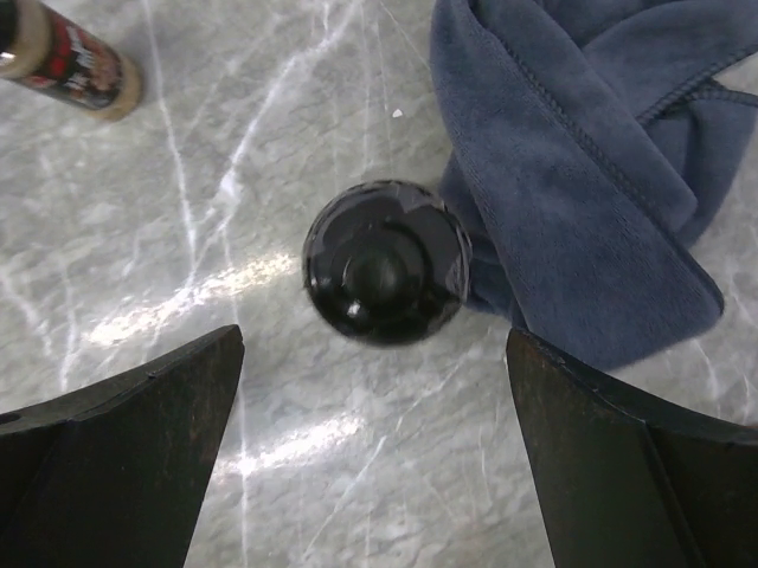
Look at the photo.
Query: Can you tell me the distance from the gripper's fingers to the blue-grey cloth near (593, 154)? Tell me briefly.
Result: The blue-grey cloth near (593, 154) sits 0.142 metres from the gripper's fingertips.
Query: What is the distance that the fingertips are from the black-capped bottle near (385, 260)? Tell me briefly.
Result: From the end effector fingertips to the black-capped bottle near (385, 260) it is 0.029 metres.
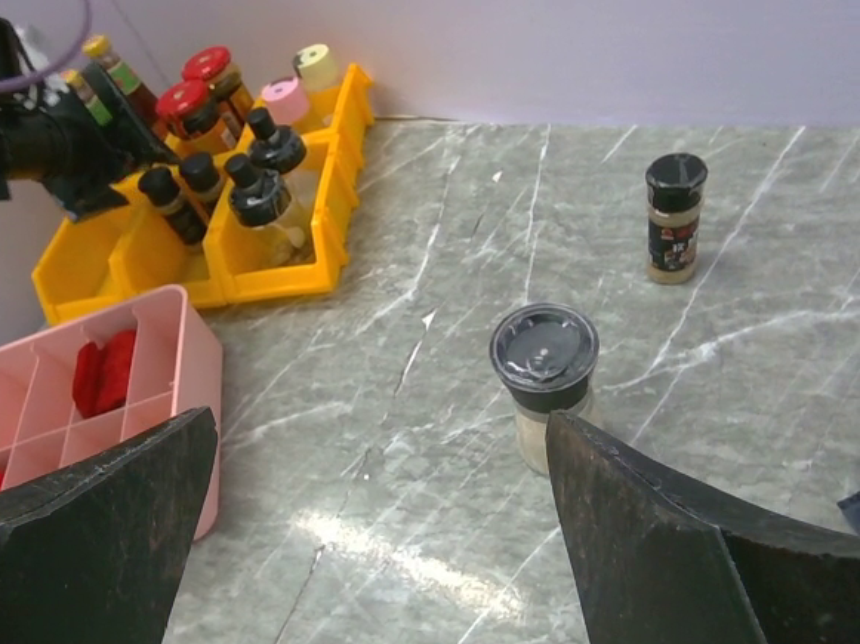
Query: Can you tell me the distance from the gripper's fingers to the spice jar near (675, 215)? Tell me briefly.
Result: The spice jar near (675, 215) sits 0.373 metres from the gripper's fingertips.
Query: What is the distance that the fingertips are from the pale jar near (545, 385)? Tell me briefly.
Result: From the end effector fingertips to the pale jar near (545, 385) it is 0.196 metres.
